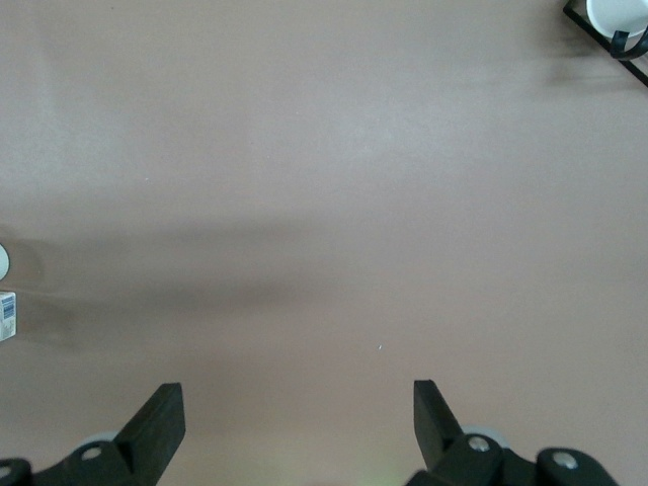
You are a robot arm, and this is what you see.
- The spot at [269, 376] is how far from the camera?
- approximately 25.2 inches
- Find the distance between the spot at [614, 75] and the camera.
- approximately 21.4 inches
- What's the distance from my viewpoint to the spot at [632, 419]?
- approximately 25.8 inches
